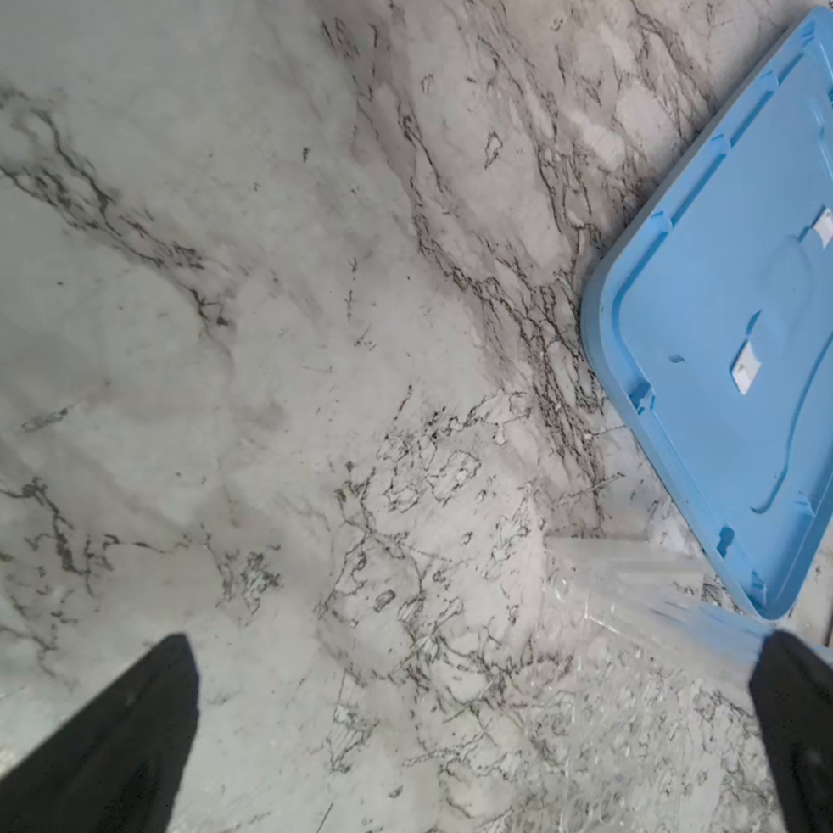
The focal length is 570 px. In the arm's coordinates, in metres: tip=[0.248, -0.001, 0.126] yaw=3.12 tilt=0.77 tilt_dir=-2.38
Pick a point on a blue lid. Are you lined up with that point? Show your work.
Blue lid: pixel (751, 295)
Spot straight below the gripper: (267, 516)
Offset right in the image: about 0.287 m
Offset up in the image: about 0.090 m
Image right, in the arm's axes = (cos(yaw), sin(yaw)) = (cos(3.12), sin(3.12)) = (-1.000, 0.022)
Image up, in the arm's axes = (-sin(yaw), cos(yaw)) = (-0.022, -1.000)
Move = offset right * image right + offset up * image up = 0.287 * (-1.000, 0.022) + 0.090 * (-0.022, -1.000) = (-0.289, -0.084) m
Target = tip + move = (0.248, -0.001) + (-0.289, -0.084) = (-0.041, -0.085) m
Distance to move = sqrt((-0.289)^2 + (-0.084)^2) = 0.301 m
Lined up (within 0.02 m)? 0.301 >= 0.02, so no
